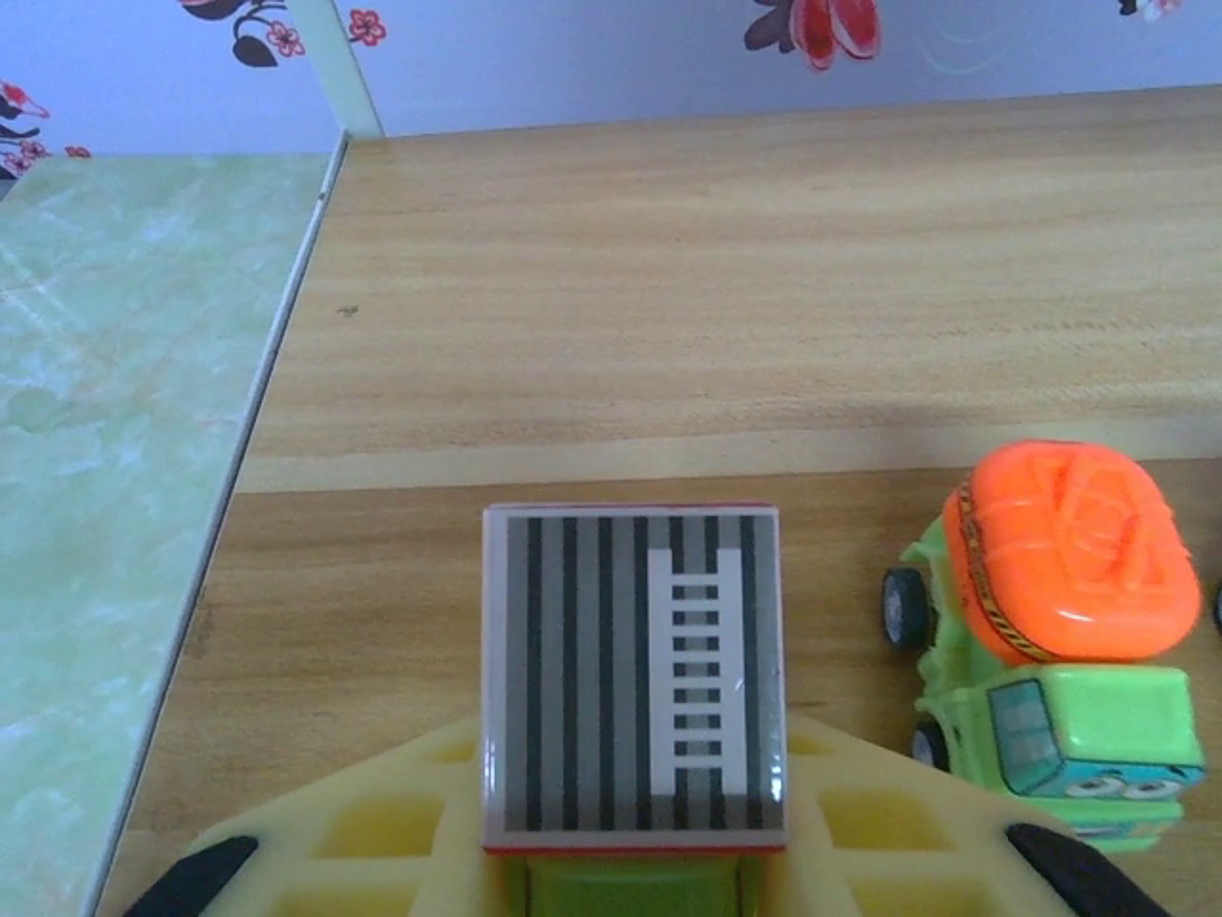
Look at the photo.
Please say whether the orange-topped truck appears left or right of the grey-striped block toy in the photo. Return JSON.
Answer: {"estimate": "right"}
is a 0.6 inches opening between the fingers too small for the grey-striped block toy? Return JSON.
Answer: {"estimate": true}
